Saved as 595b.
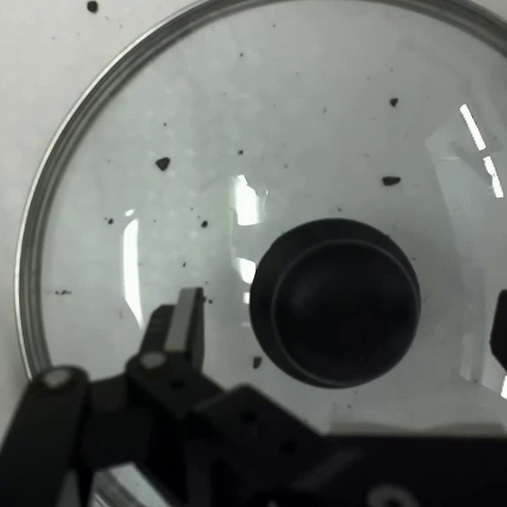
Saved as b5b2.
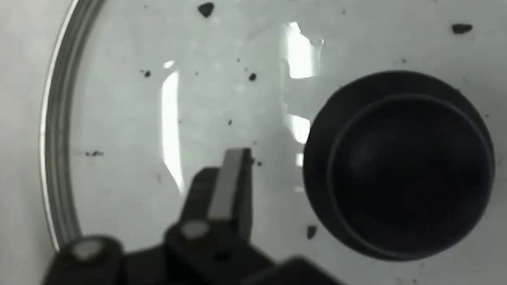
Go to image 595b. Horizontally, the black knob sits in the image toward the right.
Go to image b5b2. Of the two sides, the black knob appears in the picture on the right.
